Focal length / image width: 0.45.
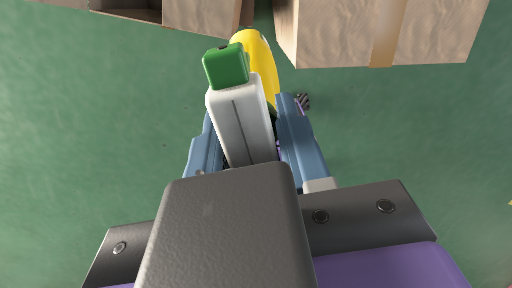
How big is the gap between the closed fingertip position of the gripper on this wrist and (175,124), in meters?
1.326

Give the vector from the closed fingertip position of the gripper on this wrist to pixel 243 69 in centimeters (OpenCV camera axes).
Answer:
(-0.2, -1.1, -6.6)

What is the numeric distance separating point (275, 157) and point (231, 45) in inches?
2.06

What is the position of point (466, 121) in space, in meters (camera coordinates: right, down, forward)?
(1.243, -0.133, 1.412)

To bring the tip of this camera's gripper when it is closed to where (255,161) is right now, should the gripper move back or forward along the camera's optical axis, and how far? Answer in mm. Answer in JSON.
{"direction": "back", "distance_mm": 45}

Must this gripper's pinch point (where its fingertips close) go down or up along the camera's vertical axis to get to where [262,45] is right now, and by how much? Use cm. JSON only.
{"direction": "up", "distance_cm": 7.1}

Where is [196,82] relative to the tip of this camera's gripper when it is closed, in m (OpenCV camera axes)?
(-0.315, -0.311, 1.117)

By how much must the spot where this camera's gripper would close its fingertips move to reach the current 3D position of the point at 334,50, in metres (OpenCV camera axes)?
(0.162, -0.173, 0.329)

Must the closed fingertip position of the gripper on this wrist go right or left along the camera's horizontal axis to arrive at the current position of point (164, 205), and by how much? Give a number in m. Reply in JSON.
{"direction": "left", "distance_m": 0.018}

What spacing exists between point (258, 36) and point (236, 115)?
0.172 meters

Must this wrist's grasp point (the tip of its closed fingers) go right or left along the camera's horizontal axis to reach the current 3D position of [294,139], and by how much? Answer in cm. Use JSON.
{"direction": "right", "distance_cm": 2.0}

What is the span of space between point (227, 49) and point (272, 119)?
65mm

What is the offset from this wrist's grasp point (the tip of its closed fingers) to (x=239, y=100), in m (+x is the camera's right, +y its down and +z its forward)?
(-0.004, 0.000, -0.063)

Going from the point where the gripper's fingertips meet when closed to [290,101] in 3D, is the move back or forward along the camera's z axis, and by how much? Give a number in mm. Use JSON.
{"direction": "back", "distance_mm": 22}

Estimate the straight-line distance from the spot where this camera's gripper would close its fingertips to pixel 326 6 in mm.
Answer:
399

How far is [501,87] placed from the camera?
131.2 cm

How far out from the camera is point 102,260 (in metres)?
0.071

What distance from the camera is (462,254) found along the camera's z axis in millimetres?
2033

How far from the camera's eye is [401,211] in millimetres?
63

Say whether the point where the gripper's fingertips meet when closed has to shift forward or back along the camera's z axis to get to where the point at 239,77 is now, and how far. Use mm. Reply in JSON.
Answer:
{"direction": "back", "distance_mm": 65}
